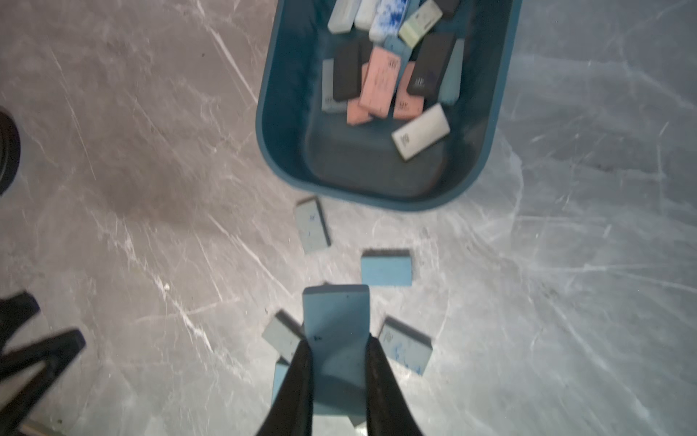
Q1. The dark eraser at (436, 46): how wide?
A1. 2.5 centimetres

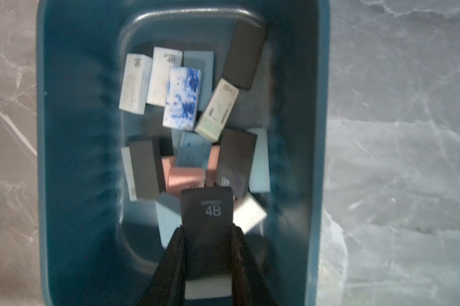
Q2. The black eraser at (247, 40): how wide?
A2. 2.4 centimetres

